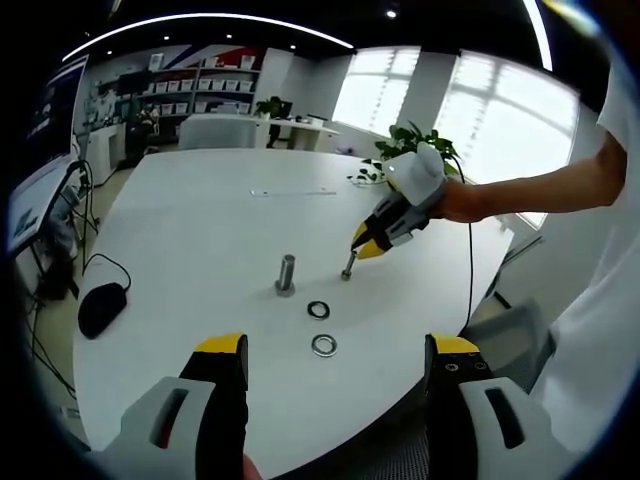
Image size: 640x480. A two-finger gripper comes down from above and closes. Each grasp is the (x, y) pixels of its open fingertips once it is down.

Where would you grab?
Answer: [[273, 269], [299, 276]]

